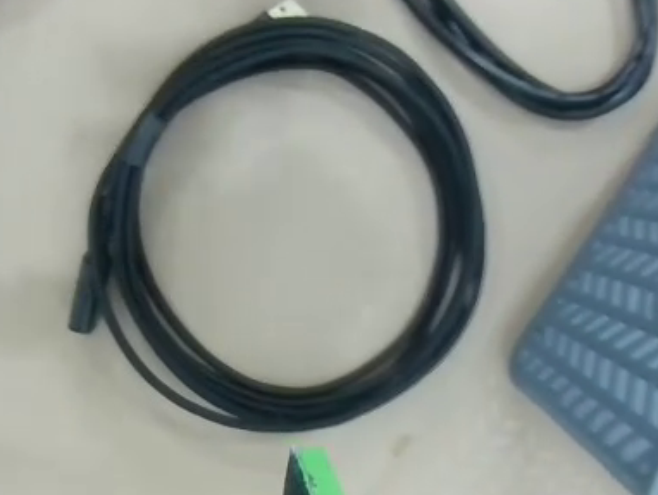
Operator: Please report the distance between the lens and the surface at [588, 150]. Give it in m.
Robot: about 0.283 m
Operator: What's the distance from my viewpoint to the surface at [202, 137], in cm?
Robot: about 24.7 cm
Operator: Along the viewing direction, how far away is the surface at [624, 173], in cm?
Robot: about 29.1 cm
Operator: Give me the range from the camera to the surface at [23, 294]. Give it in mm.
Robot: about 243 mm
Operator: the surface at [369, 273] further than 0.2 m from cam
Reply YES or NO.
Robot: YES
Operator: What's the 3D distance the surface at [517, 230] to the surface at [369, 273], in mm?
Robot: about 73 mm
